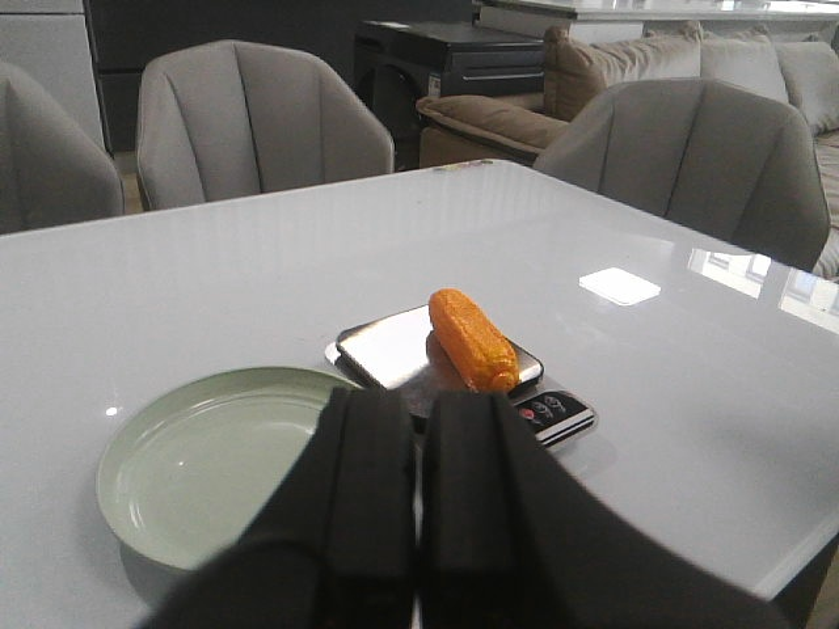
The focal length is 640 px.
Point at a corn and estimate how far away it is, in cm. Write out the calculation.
Location: (476, 346)
Endpoints: (449, 356), (494, 326)
Size in the image = √((494 - 449)² + (356 - 326)²) = 54 px
Real size ≈ 4.3 cm
Depth = focal length · real size / size in the image = 640 · 4.3 / 54 = 51.0 cm
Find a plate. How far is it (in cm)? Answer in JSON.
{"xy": [193, 465], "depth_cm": 45.0}
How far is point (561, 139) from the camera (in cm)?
119.1
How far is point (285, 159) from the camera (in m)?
1.268
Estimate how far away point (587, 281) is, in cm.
77.3
